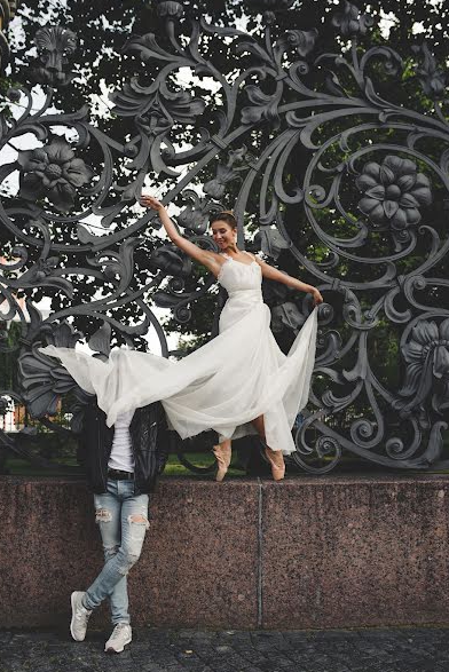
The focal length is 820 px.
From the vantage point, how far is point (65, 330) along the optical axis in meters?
5.51

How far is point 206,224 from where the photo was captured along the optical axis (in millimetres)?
5576

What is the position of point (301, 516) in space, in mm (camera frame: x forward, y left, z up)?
(5335, -504, -1179)

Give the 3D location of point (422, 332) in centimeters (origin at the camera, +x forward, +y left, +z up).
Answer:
(558, -135, 2)

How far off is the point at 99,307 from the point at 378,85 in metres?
5.61

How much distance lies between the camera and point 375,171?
5608mm

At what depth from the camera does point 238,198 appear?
5654mm

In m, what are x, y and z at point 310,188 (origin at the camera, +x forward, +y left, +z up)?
(5.66, -0.60, 1.02)

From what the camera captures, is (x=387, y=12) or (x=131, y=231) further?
(x=387, y=12)

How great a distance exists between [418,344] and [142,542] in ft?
7.52

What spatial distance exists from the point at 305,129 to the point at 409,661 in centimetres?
351

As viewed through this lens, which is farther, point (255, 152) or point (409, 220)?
point (255, 152)

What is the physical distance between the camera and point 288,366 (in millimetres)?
5353

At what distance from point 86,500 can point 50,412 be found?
637mm

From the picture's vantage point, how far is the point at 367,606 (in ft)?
17.6

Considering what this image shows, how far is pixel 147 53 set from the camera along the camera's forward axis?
5.64m

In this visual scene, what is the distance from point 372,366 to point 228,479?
4.09 metres

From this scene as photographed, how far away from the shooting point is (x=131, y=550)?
15.6 ft

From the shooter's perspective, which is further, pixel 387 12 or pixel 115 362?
pixel 387 12

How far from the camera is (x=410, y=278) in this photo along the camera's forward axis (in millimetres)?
5692

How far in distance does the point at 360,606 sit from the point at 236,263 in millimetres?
2380
